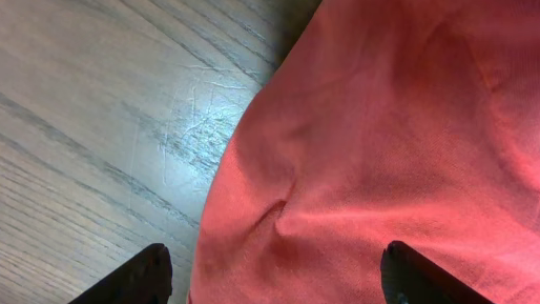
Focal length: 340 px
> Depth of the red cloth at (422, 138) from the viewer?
About 149mm.
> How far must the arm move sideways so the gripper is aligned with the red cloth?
65mm right.
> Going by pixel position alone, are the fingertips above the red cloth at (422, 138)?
No.
